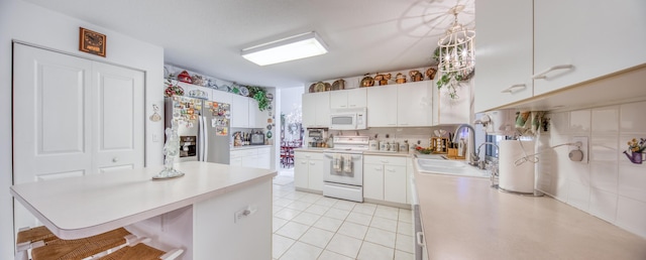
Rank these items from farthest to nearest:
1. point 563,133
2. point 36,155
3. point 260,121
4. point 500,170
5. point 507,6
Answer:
1. point 260,121
2. point 36,155
3. point 500,170
4. point 563,133
5. point 507,6

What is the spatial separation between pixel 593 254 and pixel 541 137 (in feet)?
2.52

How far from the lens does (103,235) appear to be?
3.33ft

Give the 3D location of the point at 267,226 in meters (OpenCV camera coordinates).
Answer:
(-0.41, 0.72, 1.48)

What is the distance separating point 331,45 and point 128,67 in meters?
2.37

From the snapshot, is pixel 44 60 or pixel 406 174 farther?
pixel 406 174

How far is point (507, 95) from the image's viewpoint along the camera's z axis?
2.66ft

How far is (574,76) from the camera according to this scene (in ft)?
1.54

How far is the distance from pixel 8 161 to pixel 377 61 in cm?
389

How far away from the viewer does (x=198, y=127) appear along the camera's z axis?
9.78ft

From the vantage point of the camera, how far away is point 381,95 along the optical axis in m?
3.41

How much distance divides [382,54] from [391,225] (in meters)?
2.24

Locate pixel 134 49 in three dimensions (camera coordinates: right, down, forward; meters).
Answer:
(-2.19, -0.93, 2.32)

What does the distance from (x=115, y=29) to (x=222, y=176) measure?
2.23 metres

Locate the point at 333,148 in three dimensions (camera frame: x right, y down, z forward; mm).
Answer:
(207, 365, 3895)

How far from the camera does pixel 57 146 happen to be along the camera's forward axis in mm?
1849

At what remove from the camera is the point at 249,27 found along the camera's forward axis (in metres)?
2.08

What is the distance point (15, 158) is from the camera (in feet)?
5.38

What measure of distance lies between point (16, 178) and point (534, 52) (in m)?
3.44

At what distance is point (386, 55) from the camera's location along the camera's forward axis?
2803mm

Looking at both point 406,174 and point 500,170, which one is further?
point 406,174

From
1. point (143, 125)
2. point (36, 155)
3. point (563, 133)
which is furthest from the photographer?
point (143, 125)

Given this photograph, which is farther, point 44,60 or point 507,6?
point 44,60
